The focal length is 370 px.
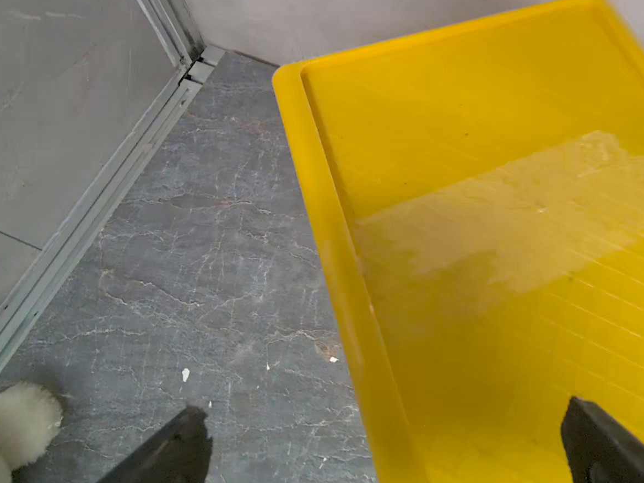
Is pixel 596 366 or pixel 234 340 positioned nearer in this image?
pixel 596 366

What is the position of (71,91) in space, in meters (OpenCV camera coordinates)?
(-0.253, -0.147, 0.431)

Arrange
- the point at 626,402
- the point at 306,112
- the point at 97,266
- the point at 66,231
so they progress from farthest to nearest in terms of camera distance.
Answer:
the point at 66,231
the point at 97,266
the point at 306,112
the point at 626,402

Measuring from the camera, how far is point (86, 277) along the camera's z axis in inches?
15.96

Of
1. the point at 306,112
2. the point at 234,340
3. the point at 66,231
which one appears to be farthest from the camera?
the point at 66,231

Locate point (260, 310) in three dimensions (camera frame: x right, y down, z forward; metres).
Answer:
(-0.053, 0.061, 0.371)

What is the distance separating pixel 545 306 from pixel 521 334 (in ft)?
0.05

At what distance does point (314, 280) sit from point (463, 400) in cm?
25.8

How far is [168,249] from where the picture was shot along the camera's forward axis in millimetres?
404

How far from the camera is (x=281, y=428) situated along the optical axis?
334 mm

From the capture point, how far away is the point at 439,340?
12.7 cm

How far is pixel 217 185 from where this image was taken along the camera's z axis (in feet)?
1.39

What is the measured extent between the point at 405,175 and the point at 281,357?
0.25 m

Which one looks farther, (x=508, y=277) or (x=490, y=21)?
(x=490, y=21)

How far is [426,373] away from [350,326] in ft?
0.10

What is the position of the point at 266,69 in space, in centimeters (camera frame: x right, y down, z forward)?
(-6.4, -19.9, 46.8)

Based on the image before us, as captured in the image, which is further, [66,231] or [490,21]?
[66,231]

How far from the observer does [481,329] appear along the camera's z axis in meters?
0.13

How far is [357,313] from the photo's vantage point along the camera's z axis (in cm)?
13.2

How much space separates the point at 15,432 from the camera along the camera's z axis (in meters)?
0.34

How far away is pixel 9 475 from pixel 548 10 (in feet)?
1.51

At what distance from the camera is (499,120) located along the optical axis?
15.2 cm

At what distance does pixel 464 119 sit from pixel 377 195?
53 millimetres
